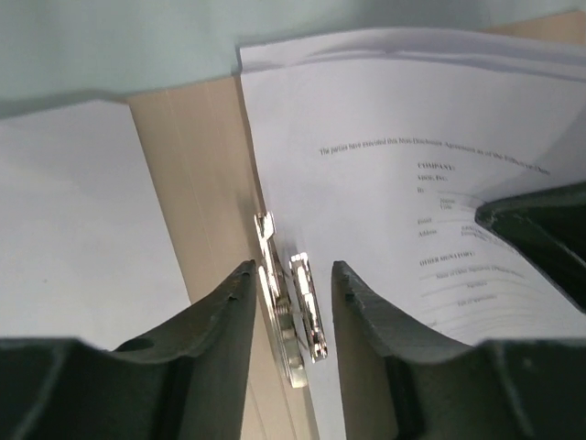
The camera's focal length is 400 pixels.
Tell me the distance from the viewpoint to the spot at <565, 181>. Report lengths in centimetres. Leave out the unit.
26.9

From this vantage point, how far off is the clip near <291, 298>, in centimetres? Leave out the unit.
24.9

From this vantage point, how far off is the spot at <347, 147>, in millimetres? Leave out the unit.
229

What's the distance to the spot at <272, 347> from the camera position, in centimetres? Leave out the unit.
25.7

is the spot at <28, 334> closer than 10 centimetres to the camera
no

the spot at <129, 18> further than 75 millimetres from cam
yes

